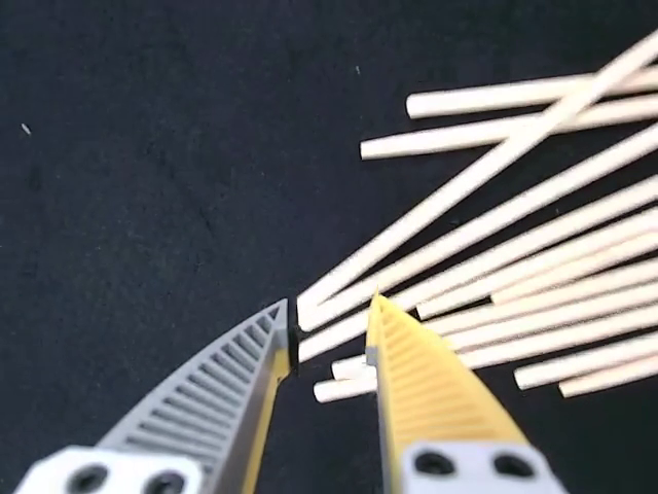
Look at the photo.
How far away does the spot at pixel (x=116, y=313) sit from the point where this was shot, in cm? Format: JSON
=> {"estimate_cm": 17.0}
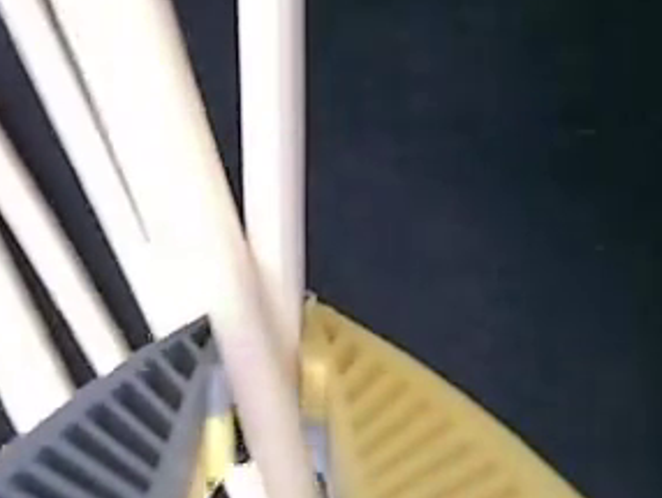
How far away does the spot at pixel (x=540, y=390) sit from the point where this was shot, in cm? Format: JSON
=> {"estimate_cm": 19.2}
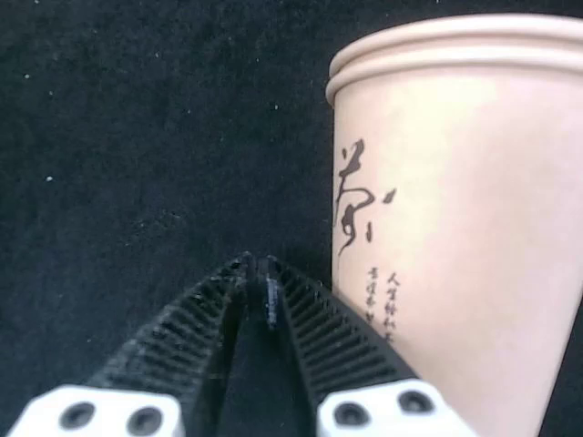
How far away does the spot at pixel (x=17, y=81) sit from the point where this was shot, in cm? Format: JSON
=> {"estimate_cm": 13.3}
